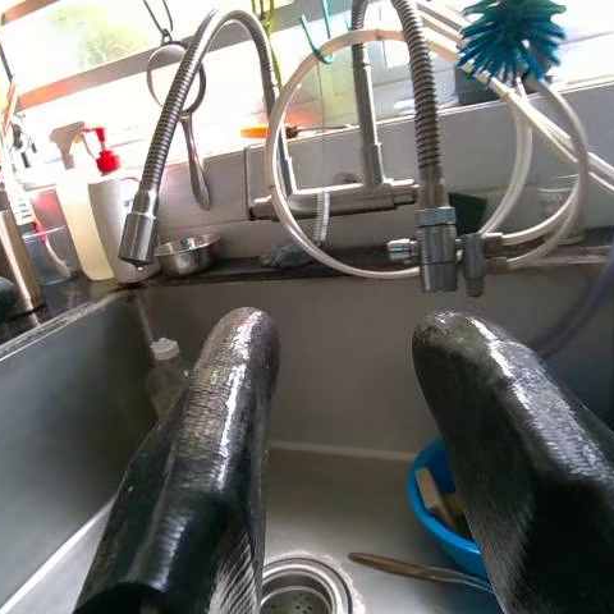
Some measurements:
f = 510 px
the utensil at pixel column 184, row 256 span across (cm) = 7.2
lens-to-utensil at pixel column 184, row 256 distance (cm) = 60.1
